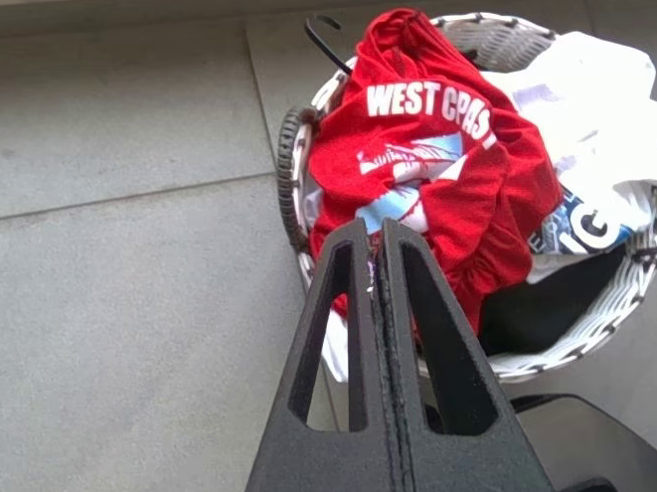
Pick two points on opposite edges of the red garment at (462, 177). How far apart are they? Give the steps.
Actual size ≈ 20.2 cm
Opposite edges: (327, 115), (545, 216)
Apparent size = √((545 - 327)² + (216 - 115)²) = 240 px
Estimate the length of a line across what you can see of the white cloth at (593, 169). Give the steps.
Actual size ≈ 21.6 cm
Opposite edges: (564, 35), (610, 247)
Apparent size = √((610 - 564)² + (247 - 35)²) = 217 px
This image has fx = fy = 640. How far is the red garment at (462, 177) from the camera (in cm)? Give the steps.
Depth = focal length × actual size / apparent size = 640 × 20.2 / 240 = 53.9 cm
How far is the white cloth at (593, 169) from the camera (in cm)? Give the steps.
Depth = focal length × actual size / apparent size = 640 × 21.6 / 217 = 63.7 cm
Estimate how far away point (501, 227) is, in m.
0.499
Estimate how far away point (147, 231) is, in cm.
86.1
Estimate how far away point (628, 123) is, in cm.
61.4
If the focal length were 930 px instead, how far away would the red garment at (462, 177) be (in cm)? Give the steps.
Depth = focal length × actual size / apparent size = 930 × 20.2 / 240 = 78.3 cm
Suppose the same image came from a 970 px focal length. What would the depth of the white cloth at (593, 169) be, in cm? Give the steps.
Depth = focal length × actual size / apparent size = 970 × 21.6 / 217 = 96.6 cm
